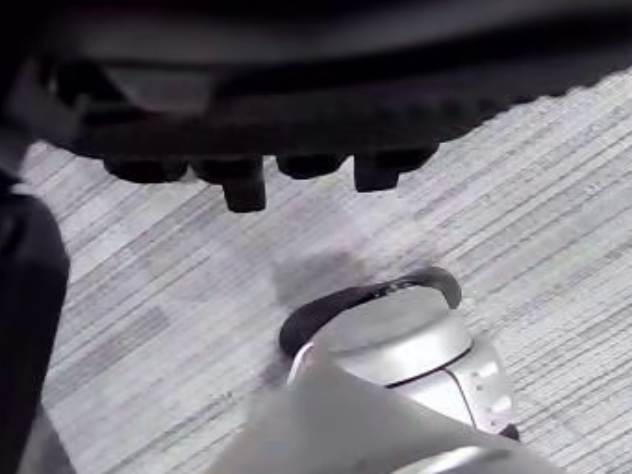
Need depth of point <436, 226> from the camera. roughly 62.7 centimetres
Which of point <262, 230> or point <284, 95> is the shorter distance from the camera? point <284, 95>
Estimate the true distance between point <284, 95> and point <338, 239>. roughly 58.5 centimetres
